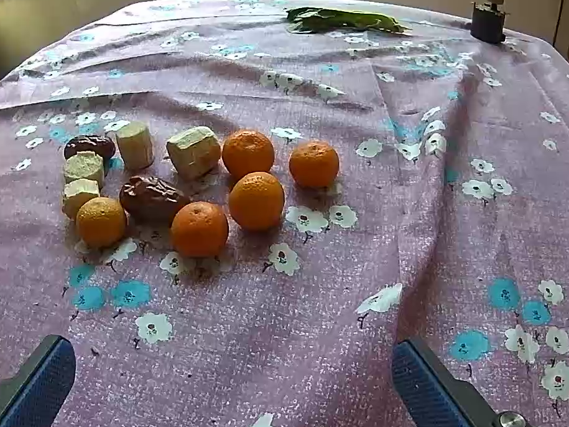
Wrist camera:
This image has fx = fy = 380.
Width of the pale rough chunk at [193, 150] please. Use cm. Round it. roughly 4 cm
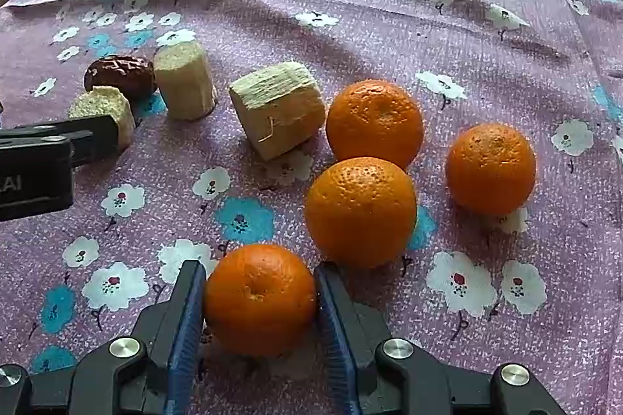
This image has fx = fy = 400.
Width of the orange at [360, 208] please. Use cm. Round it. roughly 3 cm
